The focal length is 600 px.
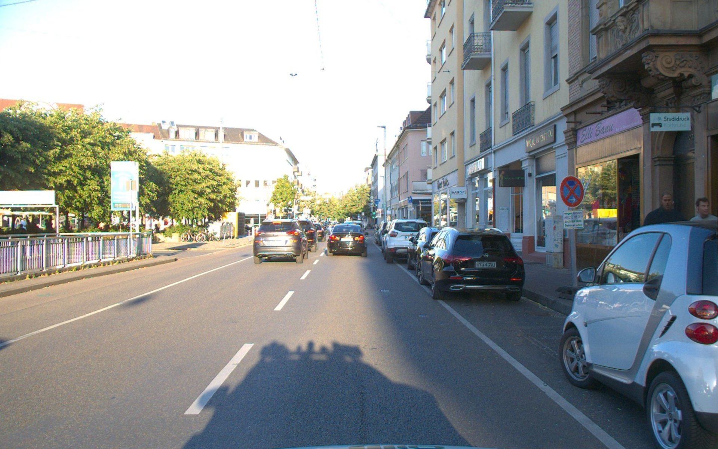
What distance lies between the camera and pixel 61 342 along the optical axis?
26.4ft

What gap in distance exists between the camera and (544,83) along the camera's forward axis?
1998 centimetres

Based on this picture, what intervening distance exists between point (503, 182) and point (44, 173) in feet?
79.7

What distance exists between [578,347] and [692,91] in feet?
24.0

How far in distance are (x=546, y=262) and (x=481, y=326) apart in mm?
11210

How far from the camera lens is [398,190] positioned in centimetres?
7804

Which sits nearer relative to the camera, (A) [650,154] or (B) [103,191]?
(A) [650,154]

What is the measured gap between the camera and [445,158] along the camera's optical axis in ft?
141

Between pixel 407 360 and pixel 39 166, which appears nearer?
pixel 407 360

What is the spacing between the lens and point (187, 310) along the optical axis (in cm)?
1079

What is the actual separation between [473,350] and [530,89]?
15842 mm

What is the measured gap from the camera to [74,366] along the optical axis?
6.54m

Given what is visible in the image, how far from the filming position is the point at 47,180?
105 feet

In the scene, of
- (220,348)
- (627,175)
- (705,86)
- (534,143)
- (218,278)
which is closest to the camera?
(220,348)

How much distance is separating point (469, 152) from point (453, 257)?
21577mm

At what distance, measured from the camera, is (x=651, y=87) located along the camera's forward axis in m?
12.5

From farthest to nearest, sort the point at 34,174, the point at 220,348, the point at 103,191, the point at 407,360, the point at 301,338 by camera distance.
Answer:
the point at 103,191, the point at 34,174, the point at 301,338, the point at 220,348, the point at 407,360

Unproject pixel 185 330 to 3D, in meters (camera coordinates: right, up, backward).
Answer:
(-2.62, -1.53, -8.81)

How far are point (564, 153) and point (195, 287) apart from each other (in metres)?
11.3

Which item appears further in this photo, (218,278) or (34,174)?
(34,174)

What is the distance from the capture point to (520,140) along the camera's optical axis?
22.8 m

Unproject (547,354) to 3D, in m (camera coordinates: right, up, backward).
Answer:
(2.21, -1.54, -7.31)

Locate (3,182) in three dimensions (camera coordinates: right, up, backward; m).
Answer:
(-17.55, 1.78, -29.30)
